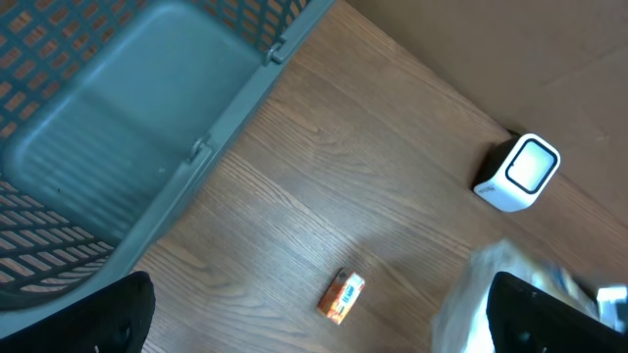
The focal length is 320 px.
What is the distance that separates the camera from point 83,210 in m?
0.438

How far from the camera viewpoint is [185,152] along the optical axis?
485 millimetres

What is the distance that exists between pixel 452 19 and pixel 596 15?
0.193m

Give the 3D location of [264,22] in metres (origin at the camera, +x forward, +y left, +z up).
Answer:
(0.467, 0.076, 0.230)

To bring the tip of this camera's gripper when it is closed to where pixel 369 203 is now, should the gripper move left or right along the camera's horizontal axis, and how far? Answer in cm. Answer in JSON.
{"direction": "right", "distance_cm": 9.4}

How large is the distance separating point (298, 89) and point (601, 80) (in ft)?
1.559

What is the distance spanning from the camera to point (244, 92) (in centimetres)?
25.7

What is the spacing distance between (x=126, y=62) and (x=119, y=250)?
396mm

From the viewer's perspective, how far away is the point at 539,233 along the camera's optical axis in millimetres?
627

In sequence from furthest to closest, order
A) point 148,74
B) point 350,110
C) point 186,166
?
1. point 350,110
2. point 148,74
3. point 186,166

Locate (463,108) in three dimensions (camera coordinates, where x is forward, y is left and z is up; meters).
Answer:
(0.642, -0.299, 0.141)

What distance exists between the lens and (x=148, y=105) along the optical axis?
48.5 cm

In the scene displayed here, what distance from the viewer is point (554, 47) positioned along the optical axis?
0.485 metres

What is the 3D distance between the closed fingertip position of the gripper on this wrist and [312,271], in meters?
0.427

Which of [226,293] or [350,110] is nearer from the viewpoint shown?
[226,293]

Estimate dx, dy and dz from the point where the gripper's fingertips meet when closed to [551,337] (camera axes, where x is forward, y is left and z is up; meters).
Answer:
(-0.033, -0.047, 0.002)

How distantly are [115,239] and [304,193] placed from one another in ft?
0.925

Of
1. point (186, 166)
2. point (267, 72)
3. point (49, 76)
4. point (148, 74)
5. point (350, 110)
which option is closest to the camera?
point (186, 166)

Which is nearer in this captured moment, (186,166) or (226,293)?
(186,166)

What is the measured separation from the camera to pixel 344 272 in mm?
512

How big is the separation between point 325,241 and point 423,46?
1.382 feet

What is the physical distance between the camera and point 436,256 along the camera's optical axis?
56.4 centimetres

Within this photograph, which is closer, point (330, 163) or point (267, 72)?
point (267, 72)

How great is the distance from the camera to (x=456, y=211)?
0.592 m

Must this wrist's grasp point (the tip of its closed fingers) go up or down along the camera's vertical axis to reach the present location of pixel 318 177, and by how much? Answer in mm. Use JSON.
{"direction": "up", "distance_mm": 33}

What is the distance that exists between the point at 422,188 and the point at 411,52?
278 mm

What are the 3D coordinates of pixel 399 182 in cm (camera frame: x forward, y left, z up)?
(57.5, -15.1, -0.9)
